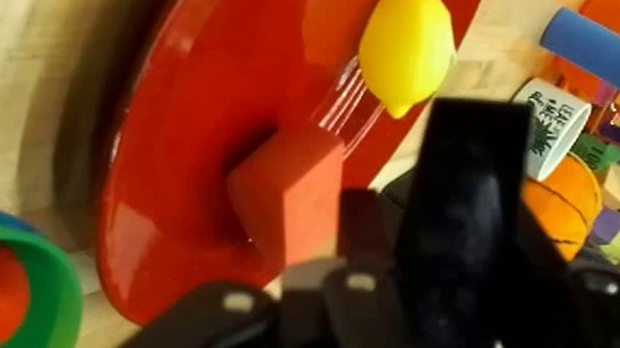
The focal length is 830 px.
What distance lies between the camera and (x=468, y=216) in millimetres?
148

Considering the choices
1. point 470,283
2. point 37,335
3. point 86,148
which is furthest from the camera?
point 86,148

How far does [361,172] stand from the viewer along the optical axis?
44.5 centimetres

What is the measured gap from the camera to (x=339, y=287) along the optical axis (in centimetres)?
12.5

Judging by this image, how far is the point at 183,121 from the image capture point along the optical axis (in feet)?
1.00

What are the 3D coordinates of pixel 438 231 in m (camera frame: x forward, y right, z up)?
(0.148, 0.023, -0.010)

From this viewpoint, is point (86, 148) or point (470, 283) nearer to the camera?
point (470, 283)

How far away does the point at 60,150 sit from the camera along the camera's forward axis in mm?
268

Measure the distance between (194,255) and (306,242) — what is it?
0.162 feet

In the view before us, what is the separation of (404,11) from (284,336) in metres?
0.27

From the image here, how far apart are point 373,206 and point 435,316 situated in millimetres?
24

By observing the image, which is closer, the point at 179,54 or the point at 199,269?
the point at 179,54

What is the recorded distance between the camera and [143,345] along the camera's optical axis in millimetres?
109

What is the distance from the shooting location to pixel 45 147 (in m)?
0.26

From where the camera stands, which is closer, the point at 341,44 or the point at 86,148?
the point at 86,148

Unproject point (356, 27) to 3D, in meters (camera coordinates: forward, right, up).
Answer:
(0.378, 0.021, 0.067)

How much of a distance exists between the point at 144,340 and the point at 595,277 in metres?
0.07

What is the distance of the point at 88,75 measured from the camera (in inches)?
10.16

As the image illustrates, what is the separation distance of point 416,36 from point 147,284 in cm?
16.2

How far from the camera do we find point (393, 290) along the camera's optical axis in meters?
0.13

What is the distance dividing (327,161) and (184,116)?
0.08 metres

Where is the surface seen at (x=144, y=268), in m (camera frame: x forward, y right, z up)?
(0.314, -0.063, -0.036)

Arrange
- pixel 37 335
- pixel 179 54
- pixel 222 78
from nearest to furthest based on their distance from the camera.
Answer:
pixel 37 335, pixel 179 54, pixel 222 78
